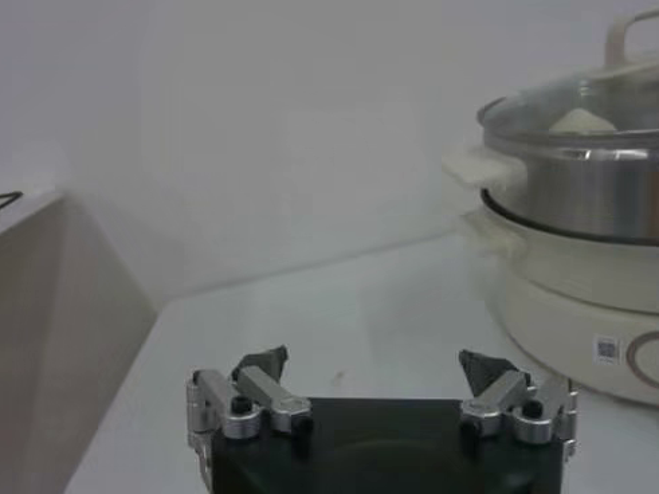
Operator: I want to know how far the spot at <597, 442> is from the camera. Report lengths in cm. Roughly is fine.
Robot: 31 cm
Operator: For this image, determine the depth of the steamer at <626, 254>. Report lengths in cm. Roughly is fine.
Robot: 27 cm
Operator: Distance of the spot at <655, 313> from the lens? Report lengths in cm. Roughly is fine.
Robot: 29 cm
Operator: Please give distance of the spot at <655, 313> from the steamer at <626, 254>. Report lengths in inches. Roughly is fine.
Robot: 2 in
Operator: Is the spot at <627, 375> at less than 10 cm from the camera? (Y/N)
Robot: N
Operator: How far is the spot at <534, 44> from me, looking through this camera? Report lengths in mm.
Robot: 578 mm
